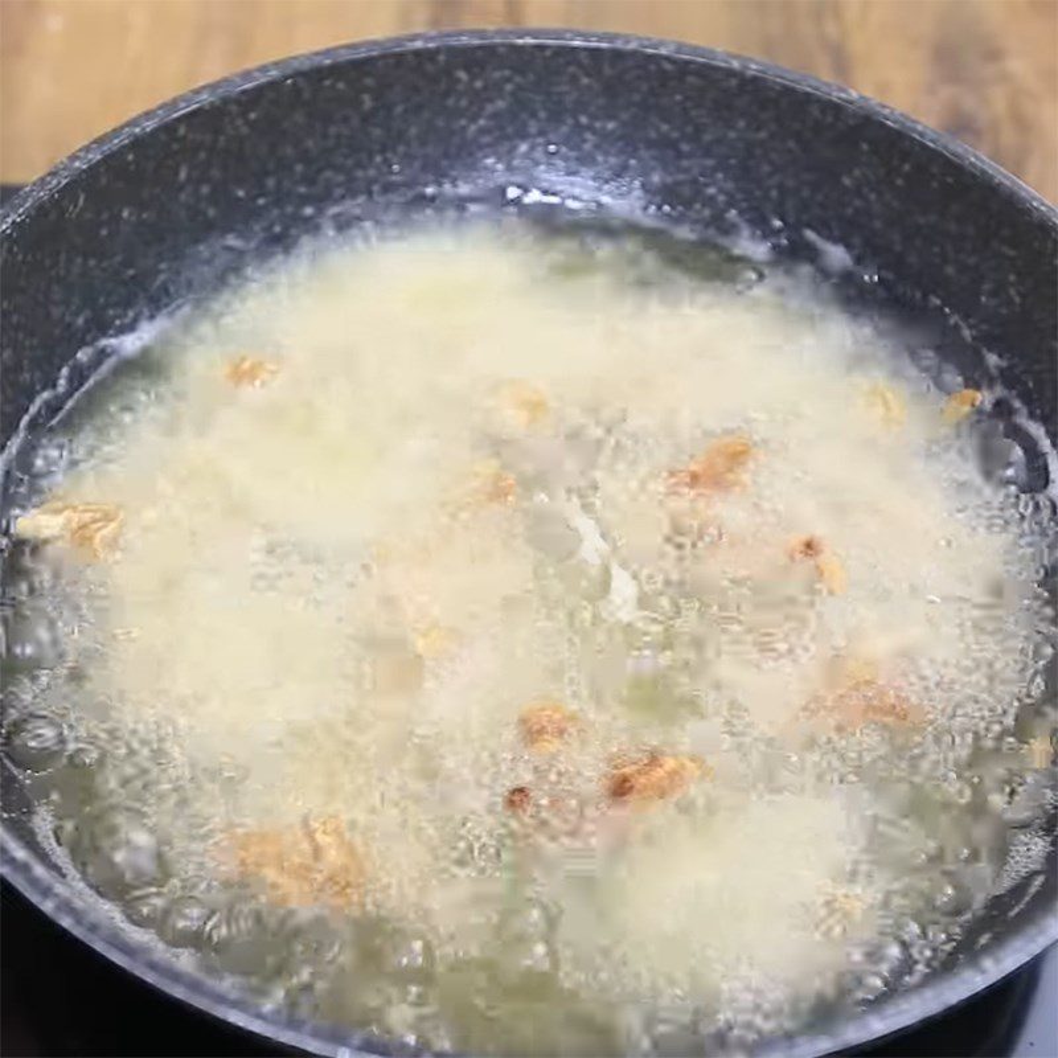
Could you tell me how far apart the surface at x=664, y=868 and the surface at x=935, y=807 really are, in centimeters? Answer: About 7.8 centimeters
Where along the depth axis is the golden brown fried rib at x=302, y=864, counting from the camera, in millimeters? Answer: About 638 millimeters
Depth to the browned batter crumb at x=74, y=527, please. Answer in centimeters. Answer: About 71.7 centimeters
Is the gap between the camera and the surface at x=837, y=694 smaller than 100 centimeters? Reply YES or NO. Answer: YES
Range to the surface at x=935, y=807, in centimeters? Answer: About 66.1 centimeters
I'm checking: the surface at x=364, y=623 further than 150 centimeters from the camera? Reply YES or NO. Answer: NO
